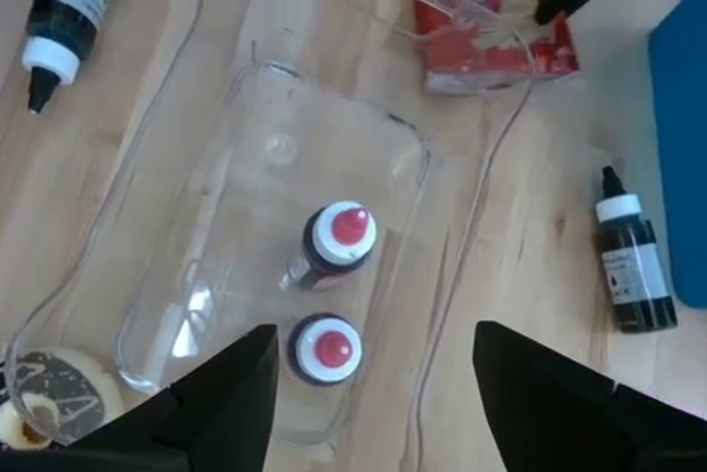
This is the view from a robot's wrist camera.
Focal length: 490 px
### If y grows downward from the top of the photo, does the donut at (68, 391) have a bigger y than the black bottle at (646, 314)?
yes

### If we want the black bottle at (646, 314) and the donut less likely to touch, which way should the donut be nudged sideways in the picture, right or left?
left

### With the camera turned upside down around its lens axis, which side of the donut would the black bottle at (646, 314) be on, right or left?
left

